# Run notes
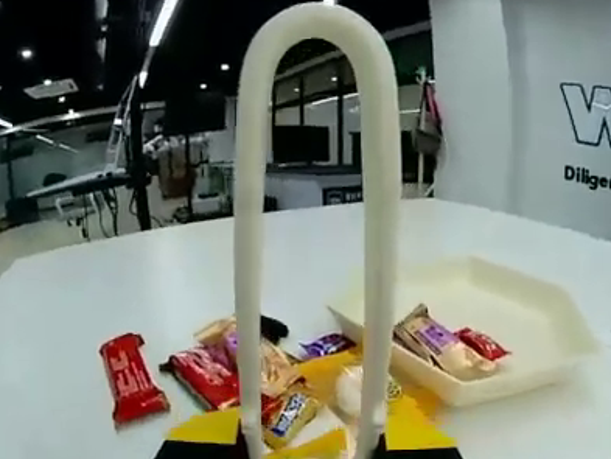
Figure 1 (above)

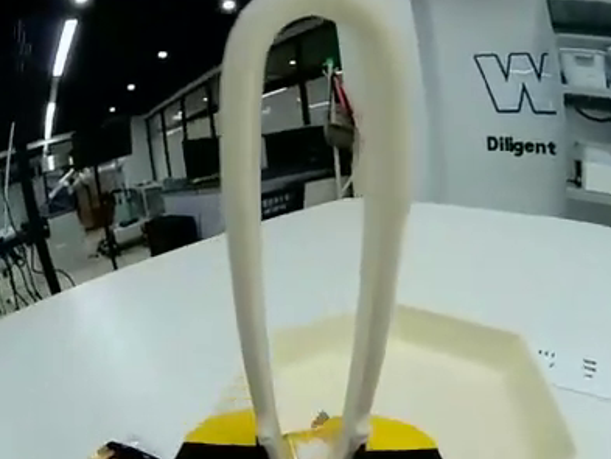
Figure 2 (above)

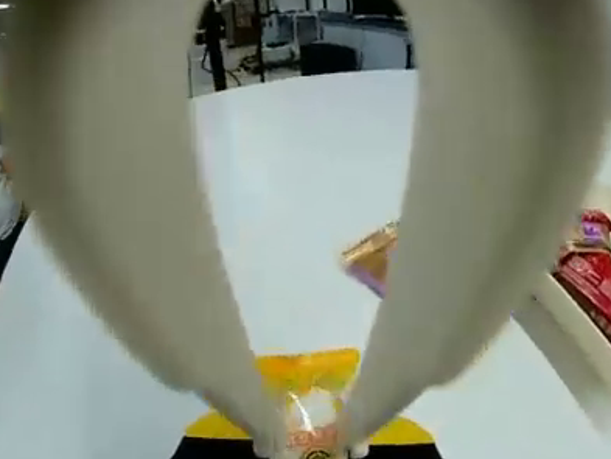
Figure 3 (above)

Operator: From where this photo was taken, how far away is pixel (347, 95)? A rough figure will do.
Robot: 48 centimetres
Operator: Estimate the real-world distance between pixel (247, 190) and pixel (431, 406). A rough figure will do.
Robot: 21 centimetres
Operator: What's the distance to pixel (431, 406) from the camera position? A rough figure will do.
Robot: 13 centimetres
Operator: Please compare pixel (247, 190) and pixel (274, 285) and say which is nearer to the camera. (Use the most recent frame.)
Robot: Pixel (274, 285)
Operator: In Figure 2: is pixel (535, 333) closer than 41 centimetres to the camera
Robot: Yes
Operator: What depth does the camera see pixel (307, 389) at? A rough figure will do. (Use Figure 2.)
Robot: 21 centimetres
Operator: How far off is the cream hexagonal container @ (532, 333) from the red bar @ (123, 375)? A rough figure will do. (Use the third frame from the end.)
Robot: 31 centimetres
